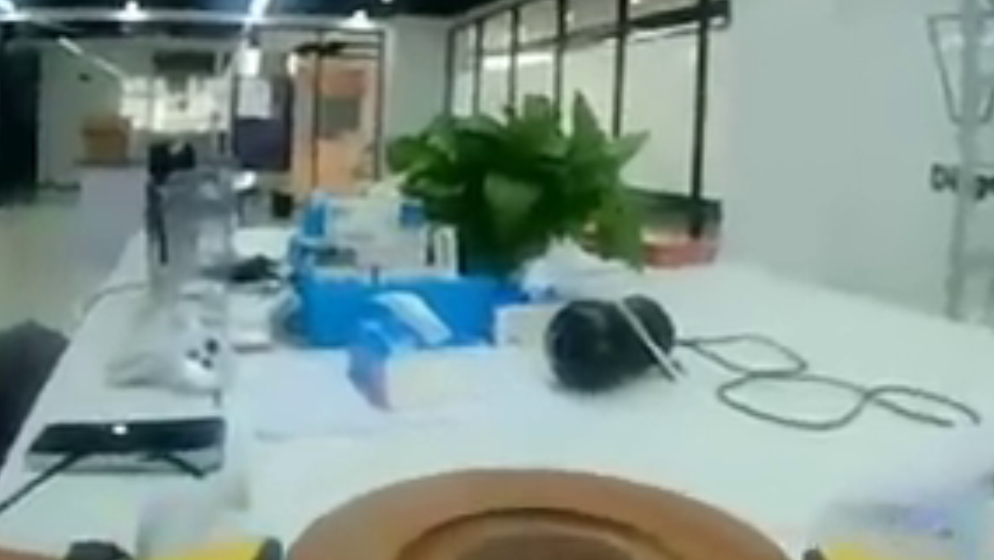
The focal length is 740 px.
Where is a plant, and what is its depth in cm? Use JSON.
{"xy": [523, 180], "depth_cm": 93.8}
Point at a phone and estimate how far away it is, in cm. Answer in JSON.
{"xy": [110, 442], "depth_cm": 46.4}
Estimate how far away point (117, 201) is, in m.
4.017
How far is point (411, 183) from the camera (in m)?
0.951
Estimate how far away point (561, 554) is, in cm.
10.0
